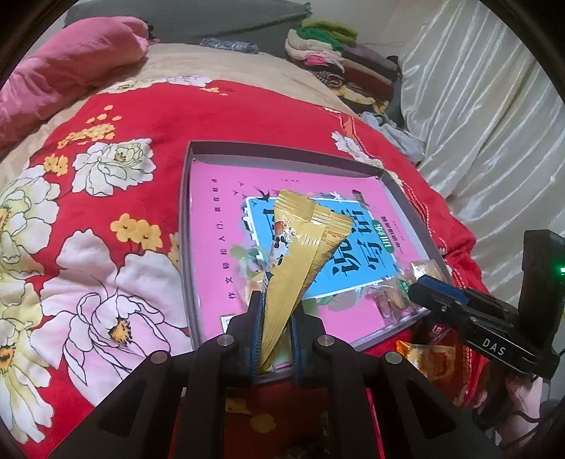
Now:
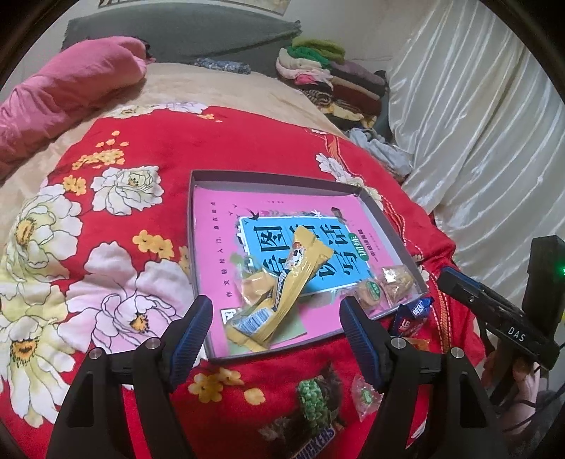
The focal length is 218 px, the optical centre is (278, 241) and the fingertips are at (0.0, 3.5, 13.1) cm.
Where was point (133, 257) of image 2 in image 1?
[111, 248]
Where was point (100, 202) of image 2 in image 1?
[81, 181]
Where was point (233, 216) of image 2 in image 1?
[238, 196]
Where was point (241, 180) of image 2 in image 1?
[249, 154]
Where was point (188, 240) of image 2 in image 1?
[180, 226]
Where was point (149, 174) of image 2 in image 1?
[139, 148]
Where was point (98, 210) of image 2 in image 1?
[77, 191]
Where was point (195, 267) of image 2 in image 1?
[189, 259]
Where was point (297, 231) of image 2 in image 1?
[315, 215]
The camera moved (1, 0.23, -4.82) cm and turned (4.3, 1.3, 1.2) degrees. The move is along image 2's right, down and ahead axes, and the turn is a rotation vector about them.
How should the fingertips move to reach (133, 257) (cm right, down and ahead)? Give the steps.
Same point in image 1: (111, 248)
Lens distortion: too large to triangulate
Depth ≈ 17.0 cm
Right of the camera ≈ -13.4 cm
Down from the camera ≈ 1.4 cm
From the fingertips = (right, down, depth) − fingertips = (-13.4, 1.4, 17.0) − (0.0, 3.5, 13.1) = (-13.4, -2.1, 3.9) cm
Between the fingers? no
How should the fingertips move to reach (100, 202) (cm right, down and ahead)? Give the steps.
Same point in image 1: (81, 181)
Lens distortion: too large to triangulate
Depth ≈ 18.8 cm
Right of the camera ≈ -20.6 cm
Down from the camera ≈ -4.6 cm
From the fingertips = (right, down, depth) − fingertips = (-20.6, -4.6, 18.8) − (0.0, 3.5, 13.1) = (-20.6, -8.1, 5.7) cm
Between the fingers? no
